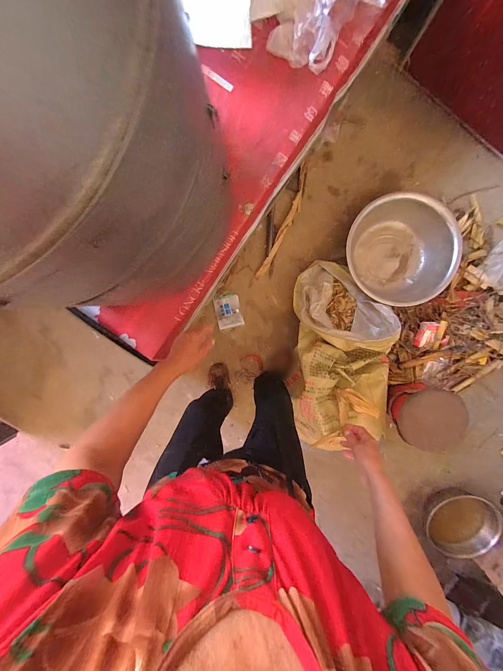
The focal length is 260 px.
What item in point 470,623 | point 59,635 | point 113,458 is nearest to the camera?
point 59,635

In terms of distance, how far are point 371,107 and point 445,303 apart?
0.83 m

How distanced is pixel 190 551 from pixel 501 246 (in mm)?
1411

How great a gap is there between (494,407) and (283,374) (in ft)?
3.11

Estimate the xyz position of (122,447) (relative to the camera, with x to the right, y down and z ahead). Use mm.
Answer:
(-188, 162, 370)

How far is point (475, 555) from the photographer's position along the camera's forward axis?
1.14 metres

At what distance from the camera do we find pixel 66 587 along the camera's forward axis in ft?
0.57

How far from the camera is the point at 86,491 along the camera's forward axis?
262 millimetres

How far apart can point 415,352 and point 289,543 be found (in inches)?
41.96

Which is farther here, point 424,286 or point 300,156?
point 424,286

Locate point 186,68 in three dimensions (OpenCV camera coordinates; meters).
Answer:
(-0.096, -0.392, 0.374)

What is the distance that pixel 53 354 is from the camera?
1082 millimetres

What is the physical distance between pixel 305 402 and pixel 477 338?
30.11 inches

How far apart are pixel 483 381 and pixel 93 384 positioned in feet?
5.56

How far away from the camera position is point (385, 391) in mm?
1001

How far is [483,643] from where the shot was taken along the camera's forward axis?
3.716 feet

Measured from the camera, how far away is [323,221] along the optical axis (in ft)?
3.46

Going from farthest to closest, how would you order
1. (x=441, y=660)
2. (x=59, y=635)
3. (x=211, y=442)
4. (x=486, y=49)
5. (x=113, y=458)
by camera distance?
(x=486, y=49), (x=211, y=442), (x=113, y=458), (x=441, y=660), (x=59, y=635)

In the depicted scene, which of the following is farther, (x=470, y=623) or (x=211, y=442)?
(x=470, y=623)

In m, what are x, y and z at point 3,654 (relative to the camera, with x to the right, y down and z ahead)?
(-0.136, 0.176, 0.140)

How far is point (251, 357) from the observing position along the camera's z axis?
1.13 metres

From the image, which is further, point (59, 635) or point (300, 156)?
point (300, 156)

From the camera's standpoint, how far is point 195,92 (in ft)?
1.33
